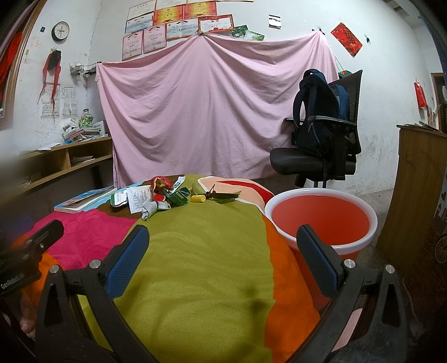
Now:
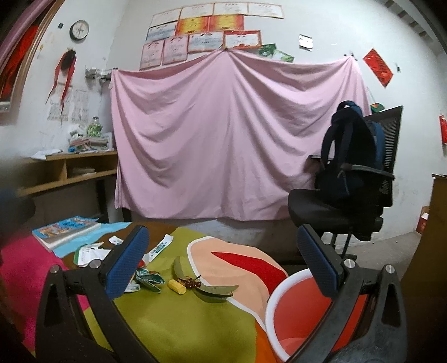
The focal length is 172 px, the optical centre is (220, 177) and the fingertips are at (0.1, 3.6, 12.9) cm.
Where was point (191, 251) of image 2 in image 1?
[201, 182]
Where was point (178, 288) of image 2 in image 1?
[200, 197]
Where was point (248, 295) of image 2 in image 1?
[250, 197]
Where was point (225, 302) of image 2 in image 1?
[234, 201]
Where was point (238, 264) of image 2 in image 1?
[238, 184]
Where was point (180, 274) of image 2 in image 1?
[198, 192]
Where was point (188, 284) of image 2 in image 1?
[206, 195]
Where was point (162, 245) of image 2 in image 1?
[178, 183]
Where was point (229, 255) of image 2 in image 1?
[230, 181]
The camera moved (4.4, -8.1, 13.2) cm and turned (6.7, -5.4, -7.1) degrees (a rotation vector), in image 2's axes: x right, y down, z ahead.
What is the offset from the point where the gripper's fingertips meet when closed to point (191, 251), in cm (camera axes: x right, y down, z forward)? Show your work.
Same point in image 1: (201, 182)
Lens distortion: too large to triangulate
Estimated depth: about 30.4 cm
Right of the camera: about -5.6 cm
Down from the camera: about 14.1 cm
From the fingertips = (right, down, depth) - fingertips = (-5.6, 14.1, 30.4) - (0.1, 3.6, 12.9) = (-5.7, 10.5, 17.5) cm
Would closing now pinch that exact spot? no
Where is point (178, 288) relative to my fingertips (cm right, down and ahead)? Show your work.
Same point in image 1: (200, 197)
Lens distortion: too large to triangulate
Estimated depth: about 20.1 cm
Right of the camera: about -5.9 cm
Down from the camera: about 15.5 cm
From the fingertips = (right, down, depth) - fingertips = (-5.9, 15.5, 20.1) - (0.1, 3.6, 12.9) = (-6.0, 11.9, 7.2) cm
Would closing now pinch that exact spot? no
